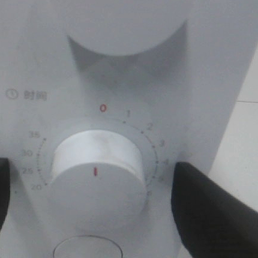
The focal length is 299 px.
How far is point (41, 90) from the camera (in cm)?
10.4
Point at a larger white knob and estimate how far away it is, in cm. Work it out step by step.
Location: (118, 12)
Opposite edges: (56, 13), (188, 13)
Span in the image = 188 − 56 = 132 px
Physical span ≈ 3.3 cm
Depth = focal length × physical span / span in the image = 299 × 3.3 / 132 = 7.5 cm
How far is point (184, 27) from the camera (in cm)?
9.3
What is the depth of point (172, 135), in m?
0.115
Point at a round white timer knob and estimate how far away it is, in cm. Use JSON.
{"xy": [98, 176], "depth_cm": 10.5}
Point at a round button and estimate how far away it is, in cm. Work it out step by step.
Location: (86, 249)
Opposite edges: (56, 246), (119, 246)
Span in the image = 119 − 56 = 63 px
Physical span ≈ 3.1 cm
Depth = focal length × physical span / span in the image = 299 × 3.1 / 63 = 14.7 cm
